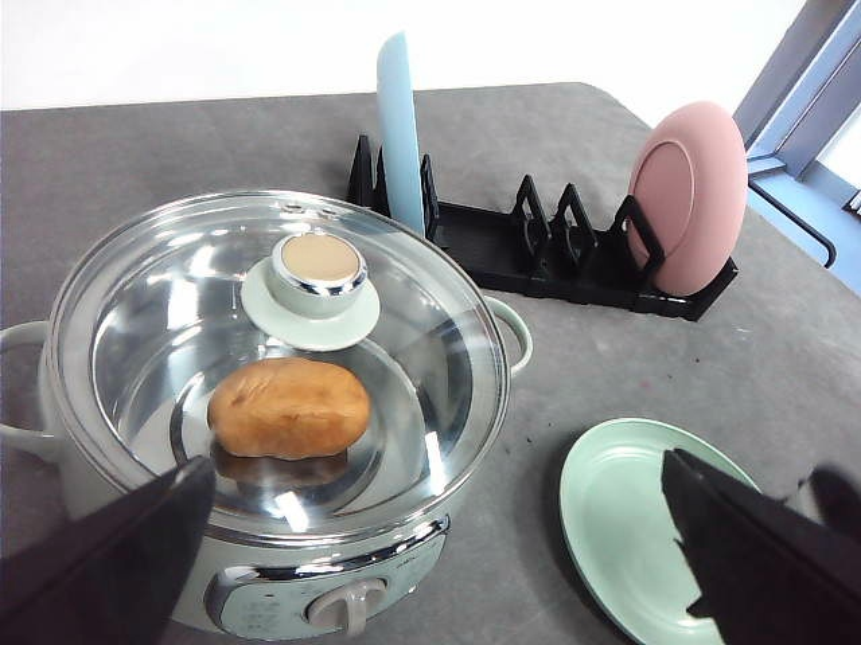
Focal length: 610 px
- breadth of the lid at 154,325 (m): 0.237
